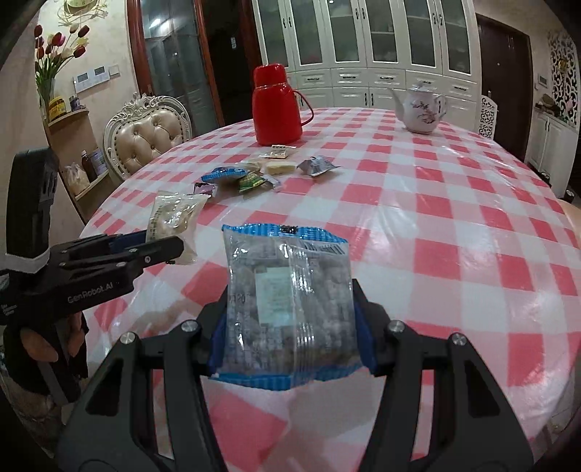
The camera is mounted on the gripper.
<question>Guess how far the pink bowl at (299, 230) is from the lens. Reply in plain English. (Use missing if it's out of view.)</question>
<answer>missing</answer>
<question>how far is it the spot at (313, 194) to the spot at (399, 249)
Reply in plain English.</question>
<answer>Roughly 6.5 inches.</answer>
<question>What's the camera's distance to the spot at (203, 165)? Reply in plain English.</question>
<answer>21.7 inches or so.</answer>
